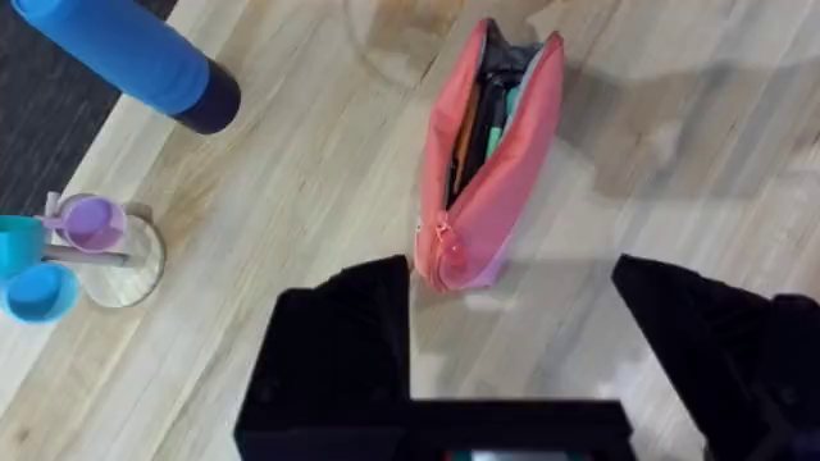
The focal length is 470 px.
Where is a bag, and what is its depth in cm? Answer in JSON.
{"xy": [465, 228], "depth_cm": 35.5}
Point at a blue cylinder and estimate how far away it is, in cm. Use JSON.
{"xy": [106, 31], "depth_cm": 35.5}
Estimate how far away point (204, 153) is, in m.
0.509
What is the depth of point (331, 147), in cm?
48.0
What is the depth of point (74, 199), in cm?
43.8
